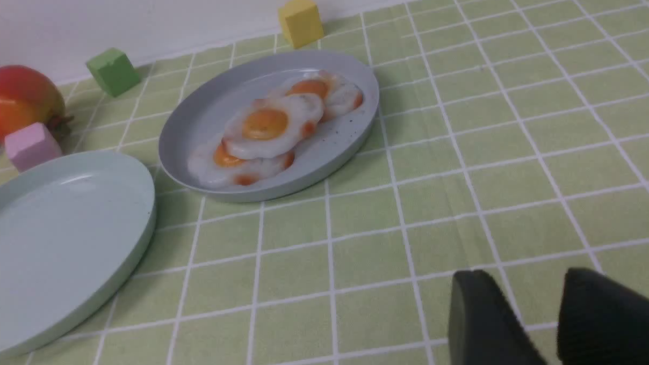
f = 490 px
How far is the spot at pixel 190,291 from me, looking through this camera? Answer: ~30.9 centimeters
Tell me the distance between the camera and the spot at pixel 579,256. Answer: ~26.1 centimeters
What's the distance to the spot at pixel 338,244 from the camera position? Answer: ~30.7 centimeters
